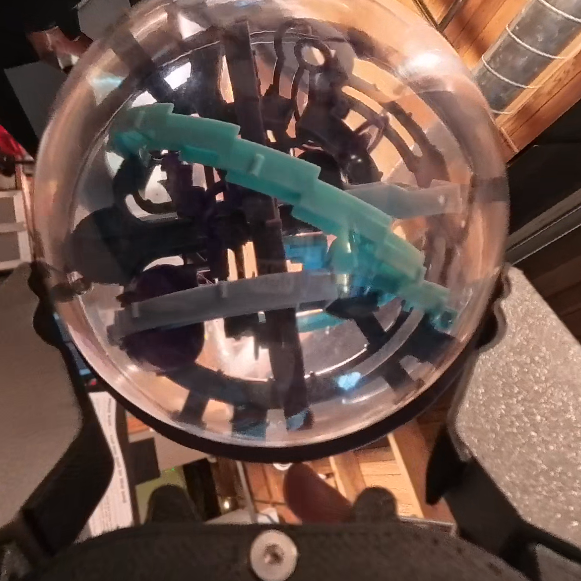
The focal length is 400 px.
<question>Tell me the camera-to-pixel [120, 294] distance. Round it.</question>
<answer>Roughly 4 inches.</answer>
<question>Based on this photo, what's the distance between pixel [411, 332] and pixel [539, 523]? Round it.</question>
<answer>Roughly 2 inches.</answer>
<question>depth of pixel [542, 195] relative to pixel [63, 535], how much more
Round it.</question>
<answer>Roughly 60 inches.</answer>
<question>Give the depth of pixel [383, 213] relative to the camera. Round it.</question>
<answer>Roughly 4 inches.</answer>
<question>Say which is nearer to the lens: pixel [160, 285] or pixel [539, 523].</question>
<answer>Pixel [539, 523].</answer>
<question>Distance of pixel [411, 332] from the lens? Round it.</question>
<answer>Roughly 4 inches.</answer>
